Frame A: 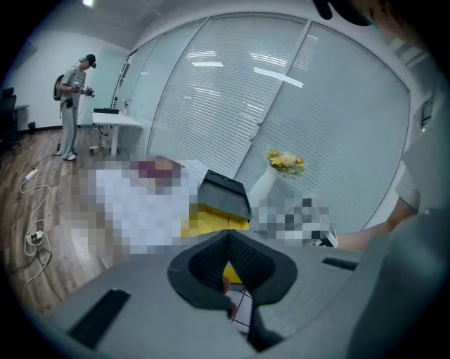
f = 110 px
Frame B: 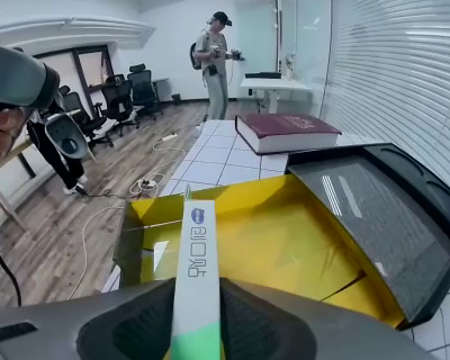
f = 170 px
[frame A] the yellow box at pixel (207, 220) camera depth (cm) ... 33.8
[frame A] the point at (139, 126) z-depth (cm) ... 111.3
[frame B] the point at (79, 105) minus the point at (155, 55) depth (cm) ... -134.1
